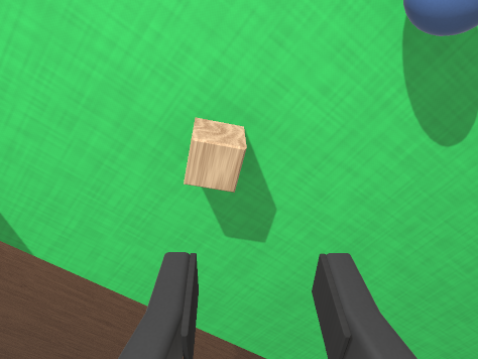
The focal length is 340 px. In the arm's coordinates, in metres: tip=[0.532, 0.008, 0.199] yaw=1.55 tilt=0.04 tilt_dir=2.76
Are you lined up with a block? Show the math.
Block: pixel (215, 155)
Going straight down, the gripper lands at: (240, 123)
Gap right in the picture ≈ -0.016 m
Gap up in the picture ≈ -0.006 m
Picture right, in the arm's axes = (cos(yaw), sin(yaw)) = (cos(1.55), sin(1.55)) = (0.021, 1.000)
Picture up, in the arm's axes = (-sin(yaw), cos(yaw)) = (-1.000, 0.021)
Move = gap right × picture right + gap up × picture up = -0.016 × (0.021, 1.000) + (-0.006) × (-1.000, 0.021) = (0.006, -0.016) m
New position = tip + move = (0.532, 0.008) + (0.006, -0.016) = (0.538, -0.008) m
Length of the move = √(0.006² + (-0.016)²) = 0.017 m
Lined up (within 0.02 m)? 0.017 < 0.02, so yes
